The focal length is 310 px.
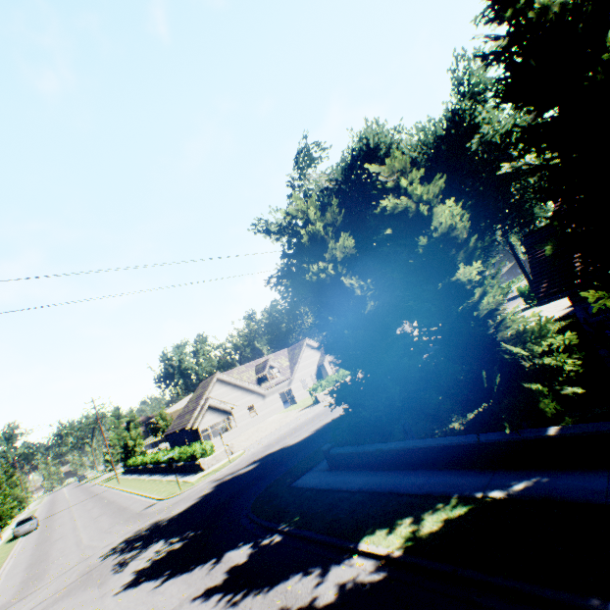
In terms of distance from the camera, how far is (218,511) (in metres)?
14.1

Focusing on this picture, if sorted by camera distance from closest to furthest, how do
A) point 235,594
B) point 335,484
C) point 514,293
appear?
point 235,594, point 335,484, point 514,293

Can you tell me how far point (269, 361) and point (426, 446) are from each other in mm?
34529

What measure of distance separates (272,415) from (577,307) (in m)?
35.8

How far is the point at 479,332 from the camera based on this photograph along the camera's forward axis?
27.5 ft

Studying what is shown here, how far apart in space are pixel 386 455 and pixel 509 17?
11759mm

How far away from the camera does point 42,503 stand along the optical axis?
70.9m

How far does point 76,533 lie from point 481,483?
95.5ft

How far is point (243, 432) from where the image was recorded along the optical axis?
1467 inches

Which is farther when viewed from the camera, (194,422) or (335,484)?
(194,422)

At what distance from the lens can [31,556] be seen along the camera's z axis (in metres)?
22.2

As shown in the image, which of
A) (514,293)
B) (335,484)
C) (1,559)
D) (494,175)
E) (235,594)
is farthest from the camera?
(514,293)

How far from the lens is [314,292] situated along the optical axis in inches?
497

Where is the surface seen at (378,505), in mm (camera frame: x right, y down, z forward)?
(2000, 5501, 8548)

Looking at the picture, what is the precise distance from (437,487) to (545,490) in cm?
249

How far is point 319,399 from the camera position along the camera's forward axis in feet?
108

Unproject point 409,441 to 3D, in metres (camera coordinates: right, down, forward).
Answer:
(3.30, 4.34, 9.89)

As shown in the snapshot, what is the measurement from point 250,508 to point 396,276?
10.7 metres

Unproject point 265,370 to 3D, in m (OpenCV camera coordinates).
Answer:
(-5.29, 8.73, 41.74)

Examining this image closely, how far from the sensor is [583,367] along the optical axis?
11818 millimetres

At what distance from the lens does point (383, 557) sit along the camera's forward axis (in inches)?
260

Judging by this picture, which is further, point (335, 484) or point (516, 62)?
point (335, 484)

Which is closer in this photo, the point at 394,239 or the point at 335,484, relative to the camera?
the point at 394,239
